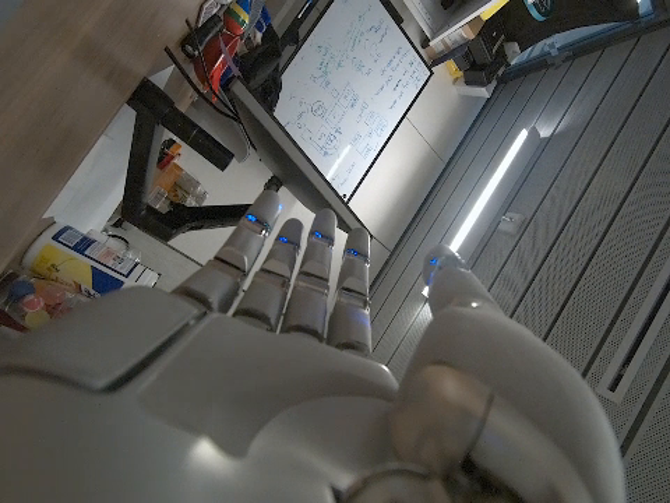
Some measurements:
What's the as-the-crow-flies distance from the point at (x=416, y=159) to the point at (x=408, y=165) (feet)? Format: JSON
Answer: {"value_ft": 0.3}
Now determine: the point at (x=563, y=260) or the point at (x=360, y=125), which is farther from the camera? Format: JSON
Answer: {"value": "point at (x=360, y=125)"}
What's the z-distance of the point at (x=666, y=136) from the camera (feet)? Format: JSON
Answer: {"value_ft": 4.3}
